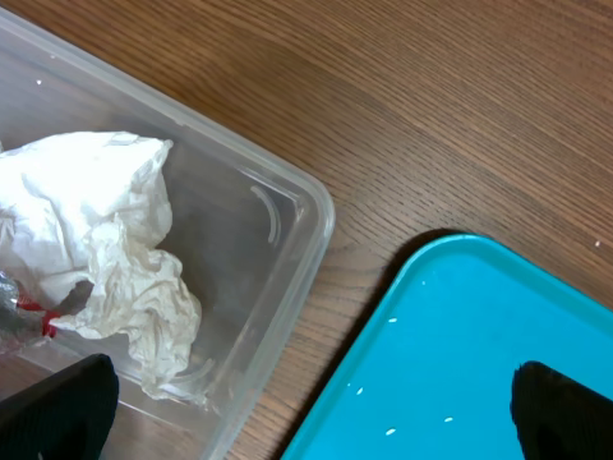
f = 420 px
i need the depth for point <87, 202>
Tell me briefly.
From the lens, point <87, 202> is about 24.9 centimetres away.

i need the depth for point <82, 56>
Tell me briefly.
From the lens, point <82, 56> is about 26.7 centimetres away.

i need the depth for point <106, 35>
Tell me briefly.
From the lens, point <106, 35> is about 27.0 centimetres away.

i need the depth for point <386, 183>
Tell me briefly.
From the lens, point <386, 183> is about 28.3 centimetres away.

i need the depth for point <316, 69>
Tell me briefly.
From the lens, point <316, 69> is about 27.5 centimetres away.

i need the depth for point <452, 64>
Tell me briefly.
From the lens, point <452, 64> is about 27.7 centimetres away.

